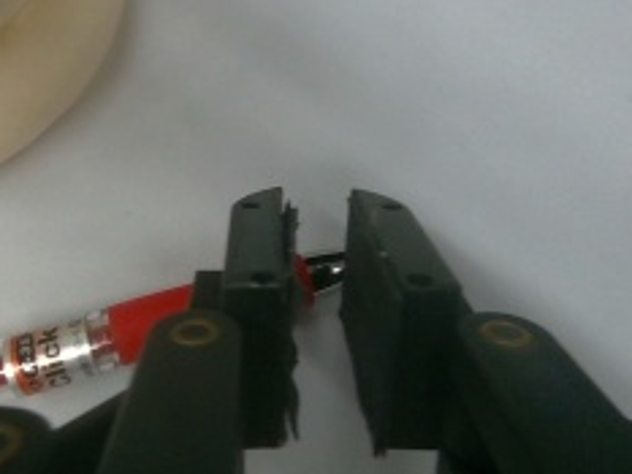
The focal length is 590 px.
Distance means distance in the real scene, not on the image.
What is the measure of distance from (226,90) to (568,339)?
0.296 feet

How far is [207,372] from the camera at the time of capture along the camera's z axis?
0.06 m

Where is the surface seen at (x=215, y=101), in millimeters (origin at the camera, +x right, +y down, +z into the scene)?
(-23, -31, 131)

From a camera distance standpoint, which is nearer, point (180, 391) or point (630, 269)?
point (180, 391)

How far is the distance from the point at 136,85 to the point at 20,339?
6.1 centimetres

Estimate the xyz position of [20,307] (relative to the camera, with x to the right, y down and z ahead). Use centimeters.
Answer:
(-6.0, 1.4, 11.5)

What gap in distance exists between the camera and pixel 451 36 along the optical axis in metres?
0.14

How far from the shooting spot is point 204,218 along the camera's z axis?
124mm

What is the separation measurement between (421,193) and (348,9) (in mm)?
49

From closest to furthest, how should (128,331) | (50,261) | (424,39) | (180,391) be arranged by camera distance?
1. (180,391)
2. (128,331)
3. (50,261)
4. (424,39)

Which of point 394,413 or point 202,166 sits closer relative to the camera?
point 394,413

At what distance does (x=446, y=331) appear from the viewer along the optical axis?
0.08m

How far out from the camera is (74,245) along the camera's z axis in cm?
12.0

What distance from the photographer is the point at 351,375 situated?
0.12m

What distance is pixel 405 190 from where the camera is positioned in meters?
0.13

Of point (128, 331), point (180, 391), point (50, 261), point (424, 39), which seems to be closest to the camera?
point (180, 391)

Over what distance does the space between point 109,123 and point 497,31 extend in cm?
9.4

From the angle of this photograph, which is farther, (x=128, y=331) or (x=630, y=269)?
(x=630, y=269)

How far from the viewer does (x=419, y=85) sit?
0.454 feet

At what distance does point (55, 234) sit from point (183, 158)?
0.03 m

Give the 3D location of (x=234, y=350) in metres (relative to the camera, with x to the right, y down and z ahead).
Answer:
(-0.009, 0.013, 0.068)

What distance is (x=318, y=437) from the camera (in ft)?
0.38
